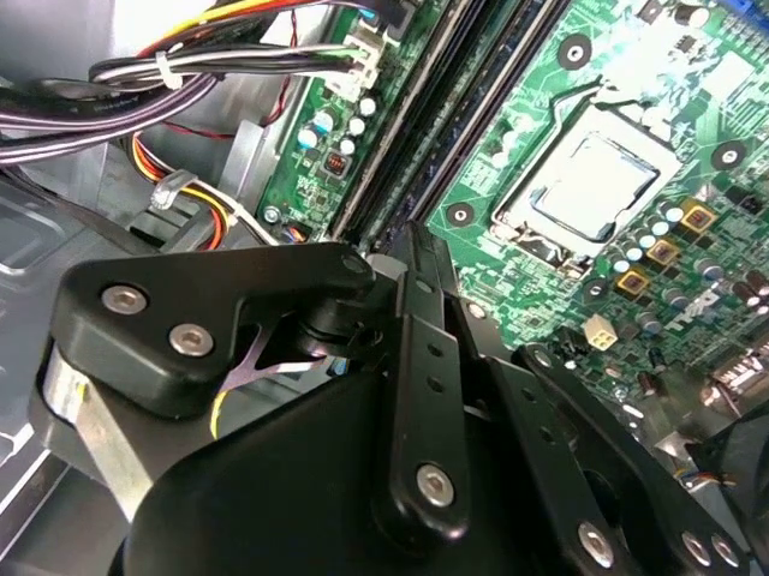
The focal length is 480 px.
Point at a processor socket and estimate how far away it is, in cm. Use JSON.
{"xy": [598, 171], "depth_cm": 18.7}
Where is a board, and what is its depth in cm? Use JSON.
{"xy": [714, 105], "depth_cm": 17.4}
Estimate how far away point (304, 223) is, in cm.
22.1
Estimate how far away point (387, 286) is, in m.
0.127
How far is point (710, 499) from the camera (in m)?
0.221
